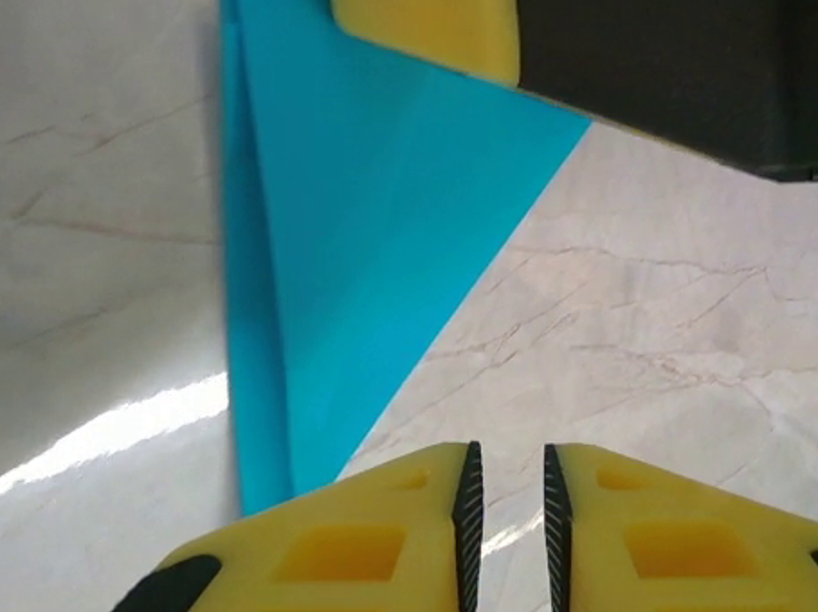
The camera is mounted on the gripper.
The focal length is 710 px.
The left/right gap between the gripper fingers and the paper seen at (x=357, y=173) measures 2.7 centimeters left.
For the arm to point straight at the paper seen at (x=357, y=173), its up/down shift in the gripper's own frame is 2.4 centimeters up.
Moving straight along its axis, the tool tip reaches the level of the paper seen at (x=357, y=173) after 4.6 centimeters.
